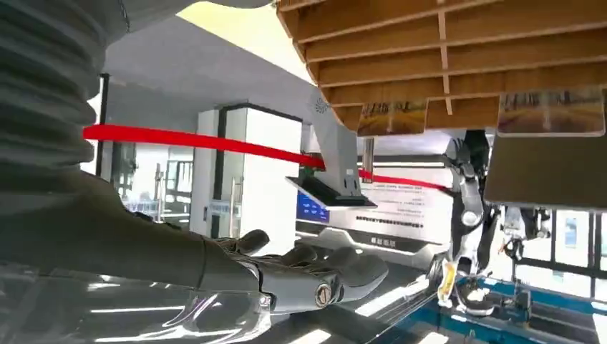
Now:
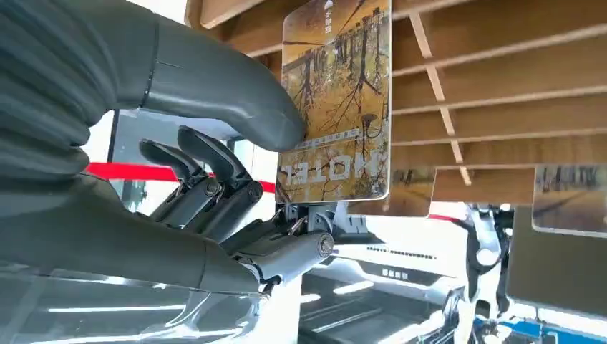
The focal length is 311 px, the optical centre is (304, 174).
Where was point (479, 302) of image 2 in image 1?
[461, 259]
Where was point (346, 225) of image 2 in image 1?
[340, 187]
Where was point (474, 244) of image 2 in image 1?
[459, 206]
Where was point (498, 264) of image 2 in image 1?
[481, 224]
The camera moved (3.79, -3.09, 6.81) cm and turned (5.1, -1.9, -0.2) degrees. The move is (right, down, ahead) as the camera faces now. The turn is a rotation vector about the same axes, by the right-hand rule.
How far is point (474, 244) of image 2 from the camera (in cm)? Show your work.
In image 1: (459, 206)
Lens distortion: small
Corrected for the turn = (459, 206) rotated by (-5.1, 1.9, 0.2) degrees = (474, 236)
Disparity in y = 236 - 244 = -8 px, too small to triangulate
Estimated depth: about 176.0 cm
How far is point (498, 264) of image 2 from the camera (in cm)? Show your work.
In image 1: (481, 224)
Lens distortion: small
Corrected for the turn = (481, 224) rotated by (-5.1, 1.9, 0.2) degrees = (498, 255)
Disparity in y = 255 - 264 = -9 px, too small to triangulate
Estimated depth: about 165.1 cm
